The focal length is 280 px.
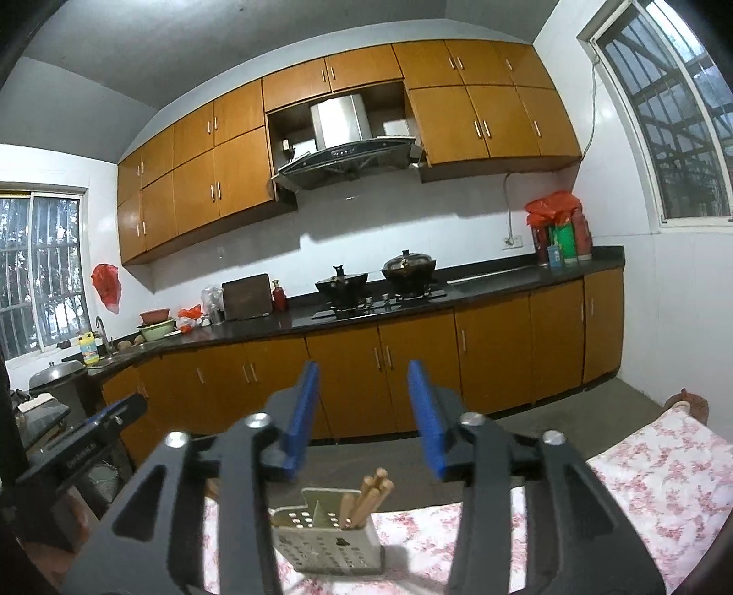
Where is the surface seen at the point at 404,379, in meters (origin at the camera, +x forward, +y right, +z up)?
(1.407, 0.208, -0.417)

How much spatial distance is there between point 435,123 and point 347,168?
1.999 feet

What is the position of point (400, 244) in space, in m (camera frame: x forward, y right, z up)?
(1.875, 0.241, 0.365)

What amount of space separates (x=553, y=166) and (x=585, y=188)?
0.29m

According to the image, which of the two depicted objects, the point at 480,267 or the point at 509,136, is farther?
the point at 480,267

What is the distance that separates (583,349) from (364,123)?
189.9cm

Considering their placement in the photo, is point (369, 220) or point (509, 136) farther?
point (369, 220)

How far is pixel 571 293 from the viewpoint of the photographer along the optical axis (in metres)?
1.24

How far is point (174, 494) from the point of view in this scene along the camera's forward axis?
0.04 meters

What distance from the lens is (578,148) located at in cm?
127.8

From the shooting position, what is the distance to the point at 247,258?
6.610 ft

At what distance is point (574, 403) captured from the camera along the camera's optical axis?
1253 millimetres

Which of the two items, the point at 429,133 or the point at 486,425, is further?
the point at 429,133

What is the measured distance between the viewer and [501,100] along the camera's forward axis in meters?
1.30

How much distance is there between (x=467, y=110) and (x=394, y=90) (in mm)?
507

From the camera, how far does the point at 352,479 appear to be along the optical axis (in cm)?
120.5

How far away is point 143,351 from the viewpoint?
1501 millimetres
